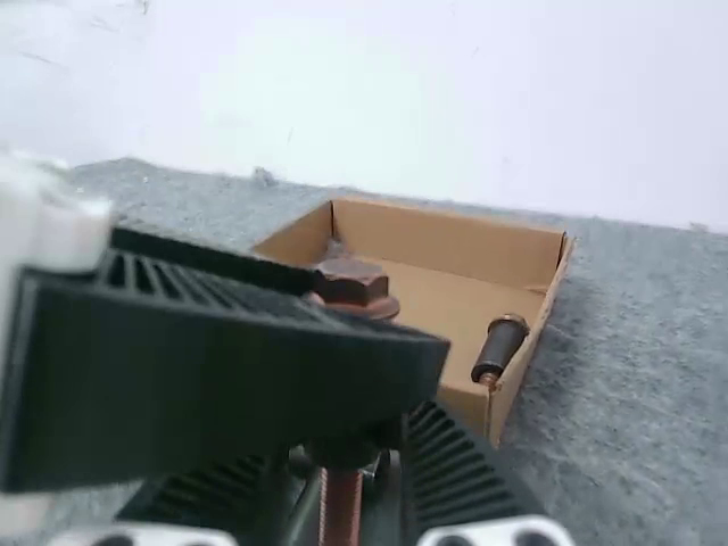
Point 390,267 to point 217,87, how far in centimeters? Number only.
31.5
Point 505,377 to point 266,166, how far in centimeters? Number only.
42.0
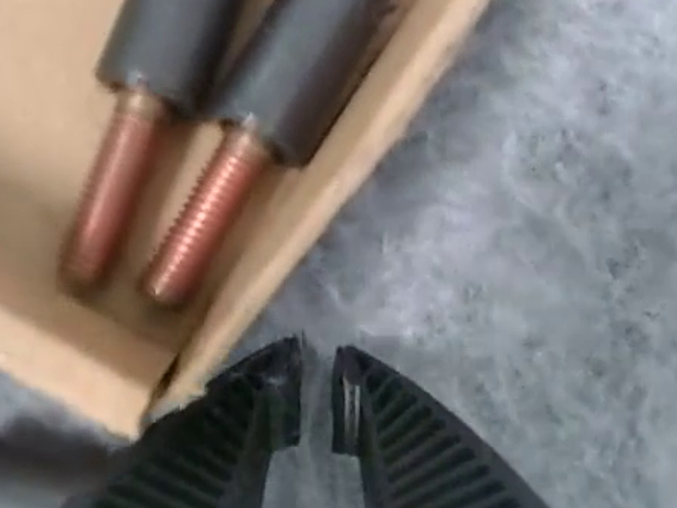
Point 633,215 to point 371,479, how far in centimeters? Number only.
8.0
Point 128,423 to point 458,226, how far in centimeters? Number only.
7.5
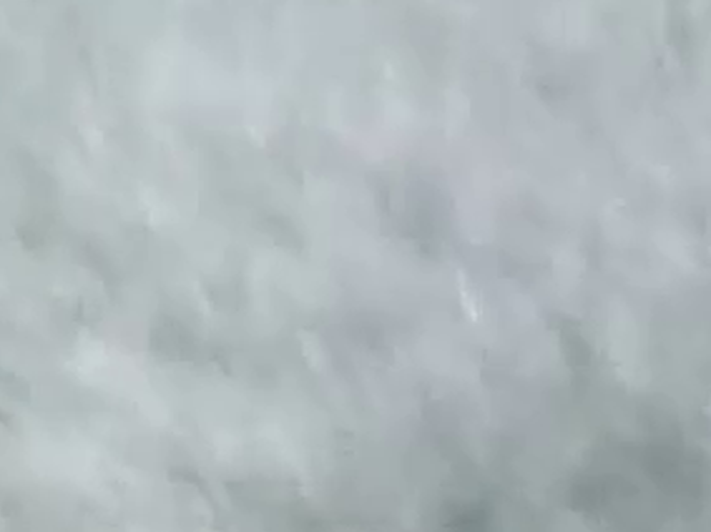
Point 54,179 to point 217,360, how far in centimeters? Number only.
4.4
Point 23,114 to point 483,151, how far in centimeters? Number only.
8.4
